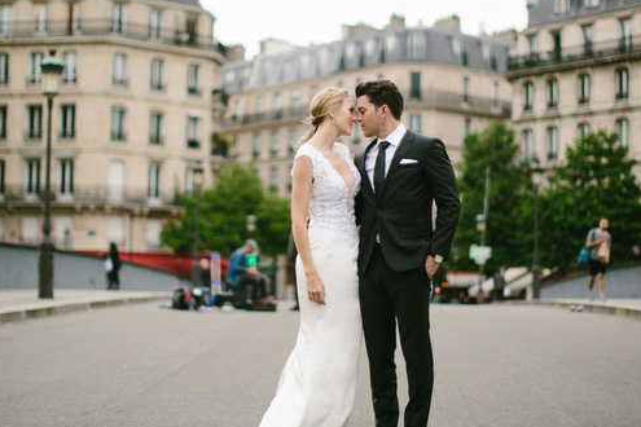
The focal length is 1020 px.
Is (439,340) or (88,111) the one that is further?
(88,111)

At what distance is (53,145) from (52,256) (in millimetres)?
41788

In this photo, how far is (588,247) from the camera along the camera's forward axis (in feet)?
76.6

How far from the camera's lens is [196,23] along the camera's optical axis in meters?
64.7

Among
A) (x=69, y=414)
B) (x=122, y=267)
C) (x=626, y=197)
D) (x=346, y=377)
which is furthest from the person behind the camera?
(x=626, y=197)

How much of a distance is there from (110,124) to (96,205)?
198 inches

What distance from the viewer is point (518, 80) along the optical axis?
222ft

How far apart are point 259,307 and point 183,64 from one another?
1676 inches

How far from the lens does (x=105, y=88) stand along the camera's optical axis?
60466 mm

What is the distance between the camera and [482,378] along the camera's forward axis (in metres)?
9.08

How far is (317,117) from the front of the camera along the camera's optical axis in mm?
5869

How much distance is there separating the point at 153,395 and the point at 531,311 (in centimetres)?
1681

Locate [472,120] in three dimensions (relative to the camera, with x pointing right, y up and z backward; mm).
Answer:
(11316, 6914, -75888)

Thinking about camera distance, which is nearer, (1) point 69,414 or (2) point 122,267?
(1) point 69,414

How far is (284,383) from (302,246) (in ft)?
2.51

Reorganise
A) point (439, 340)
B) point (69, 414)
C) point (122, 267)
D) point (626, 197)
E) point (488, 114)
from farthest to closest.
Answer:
point (488, 114)
point (626, 197)
point (122, 267)
point (439, 340)
point (69, 414)

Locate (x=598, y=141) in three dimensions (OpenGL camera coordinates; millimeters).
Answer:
(15630, 4032, -56919)

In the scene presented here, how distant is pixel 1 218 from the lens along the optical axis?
6030 cm

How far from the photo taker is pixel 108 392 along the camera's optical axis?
810 centimetres

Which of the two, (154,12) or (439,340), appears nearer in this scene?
(439,340)

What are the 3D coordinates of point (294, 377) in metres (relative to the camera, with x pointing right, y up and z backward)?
(-0.14, -0.90, -5.66)

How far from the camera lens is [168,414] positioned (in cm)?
706

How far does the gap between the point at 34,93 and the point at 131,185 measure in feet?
25.9
